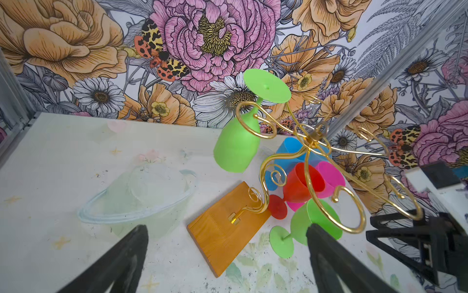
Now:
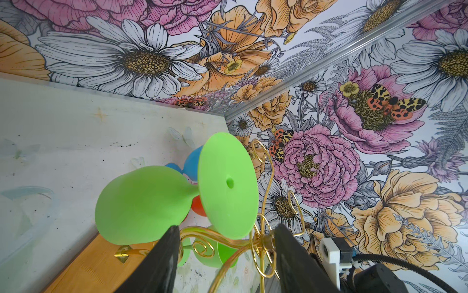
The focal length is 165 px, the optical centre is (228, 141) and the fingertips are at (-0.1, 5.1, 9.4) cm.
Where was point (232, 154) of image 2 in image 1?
[266, 77]
